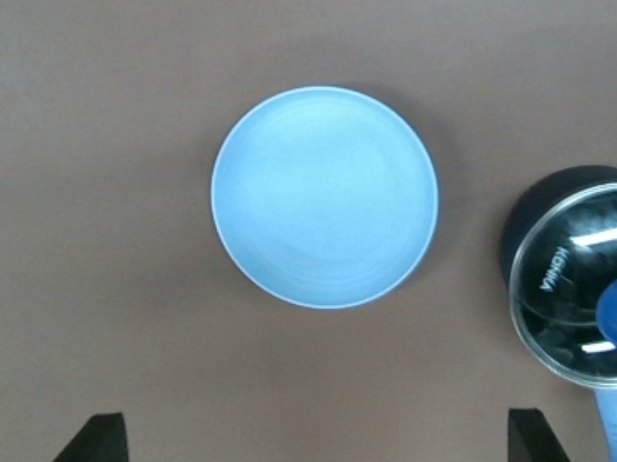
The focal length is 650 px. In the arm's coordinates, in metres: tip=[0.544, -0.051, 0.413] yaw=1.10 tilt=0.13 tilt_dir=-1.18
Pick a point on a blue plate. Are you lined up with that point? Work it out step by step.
Blue plate: pixel (326, 189)
Where the gripper would land: (383, 155)
Offset right in the picture: about -0.052 m
Offset up in the picture: about -0.031 m
Picture right, in the arm's axes = (cos(yaw), sin(yaw)) = (cos(1.10), sin(1.10)) = (0.454, 0.891)
Picture up, in the arm's axes = (-sin(yaw), cos(yaw)) = (-0.891, 0.454)
Move = offset right * picture right + offset up * picture up = -0.052 * (0.454, 0.891) + (-0.031) * (-0.891, 0.454) = (0.004, -0.060) m
Goal = tip + move = (0.544, -0.051) + (0.004, -0.060) = (0.548, -0.111) m
Distance to move = sqrt(0.004^2 + (-0.060)^2) = 0.060 m
Lined up (within 0.02 m)? 0.060 >= 0.02, so no
